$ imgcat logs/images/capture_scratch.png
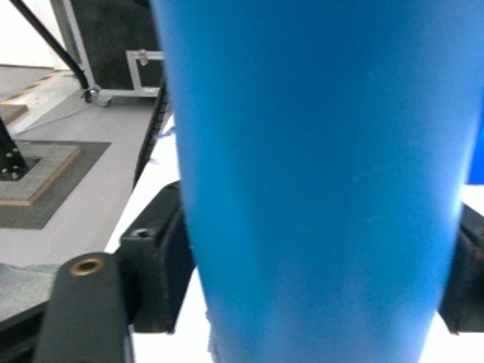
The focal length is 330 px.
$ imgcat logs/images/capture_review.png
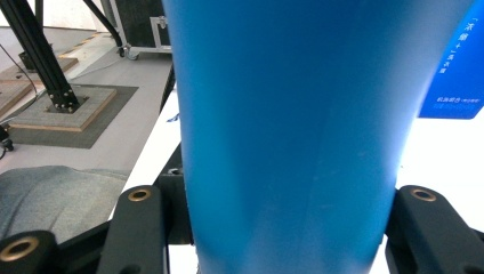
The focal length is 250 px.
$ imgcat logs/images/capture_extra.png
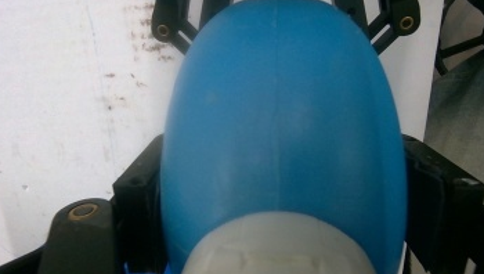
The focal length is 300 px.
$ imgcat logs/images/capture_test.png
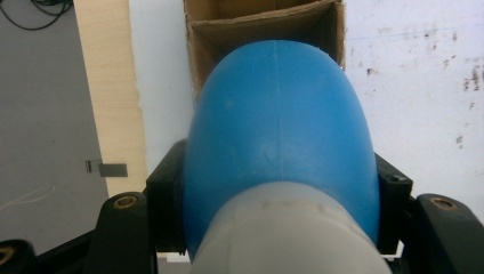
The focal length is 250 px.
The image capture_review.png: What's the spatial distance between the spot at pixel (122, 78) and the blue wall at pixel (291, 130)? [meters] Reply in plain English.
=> Best guess: 2.00 metres.
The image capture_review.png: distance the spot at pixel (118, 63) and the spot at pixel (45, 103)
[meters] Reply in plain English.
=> I get 0.68 metres.
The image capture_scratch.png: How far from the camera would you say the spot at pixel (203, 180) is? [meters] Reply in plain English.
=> About 0.07 metres from the camera.
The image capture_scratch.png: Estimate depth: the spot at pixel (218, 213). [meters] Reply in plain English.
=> The camera is 0.07 metres from the spot at pixel (218, 213).
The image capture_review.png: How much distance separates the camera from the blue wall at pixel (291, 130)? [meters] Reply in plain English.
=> I'd say 0.05 metres.
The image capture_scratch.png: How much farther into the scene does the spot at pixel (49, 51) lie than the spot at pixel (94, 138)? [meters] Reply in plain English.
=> By about 0.81 metres.
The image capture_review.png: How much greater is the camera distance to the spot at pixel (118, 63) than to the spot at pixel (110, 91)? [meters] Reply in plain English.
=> I'd say 0.40 metres.
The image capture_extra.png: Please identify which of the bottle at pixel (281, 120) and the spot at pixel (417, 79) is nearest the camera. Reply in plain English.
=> Closer: the bottle at pixel (281, 120)
